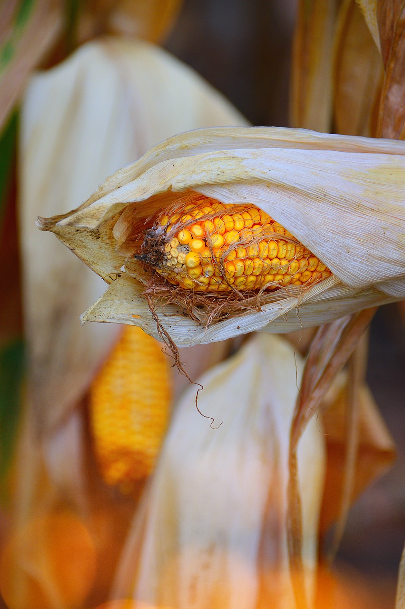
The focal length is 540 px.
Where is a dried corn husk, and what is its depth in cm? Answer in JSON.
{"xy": [69, 169], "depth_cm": 29.8}
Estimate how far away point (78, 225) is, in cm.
16.2
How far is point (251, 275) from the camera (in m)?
0.169
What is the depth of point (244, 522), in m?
0.262
